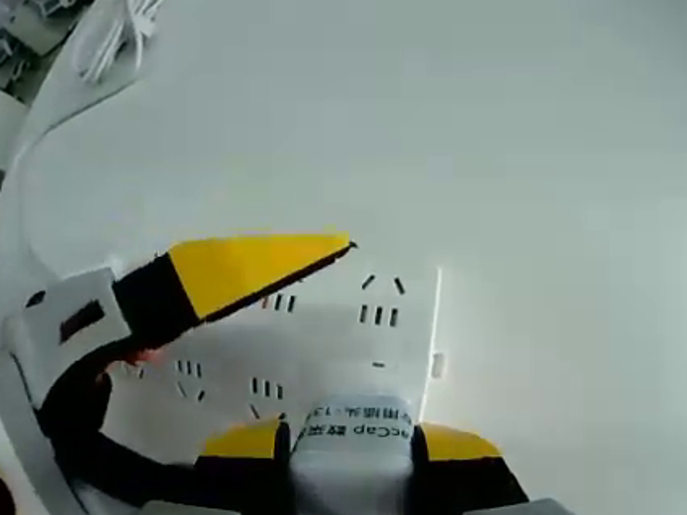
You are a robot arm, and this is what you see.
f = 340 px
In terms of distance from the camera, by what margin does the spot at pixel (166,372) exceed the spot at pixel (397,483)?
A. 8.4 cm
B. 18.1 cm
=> A
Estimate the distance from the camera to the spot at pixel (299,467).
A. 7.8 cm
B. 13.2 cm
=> A
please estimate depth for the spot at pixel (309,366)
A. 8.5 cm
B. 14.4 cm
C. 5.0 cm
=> B
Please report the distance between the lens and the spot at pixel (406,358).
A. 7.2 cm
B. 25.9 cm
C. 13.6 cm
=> C
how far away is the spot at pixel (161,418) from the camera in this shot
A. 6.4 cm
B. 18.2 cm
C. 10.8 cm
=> B
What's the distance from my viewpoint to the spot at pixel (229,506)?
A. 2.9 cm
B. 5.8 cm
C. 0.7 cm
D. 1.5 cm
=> B
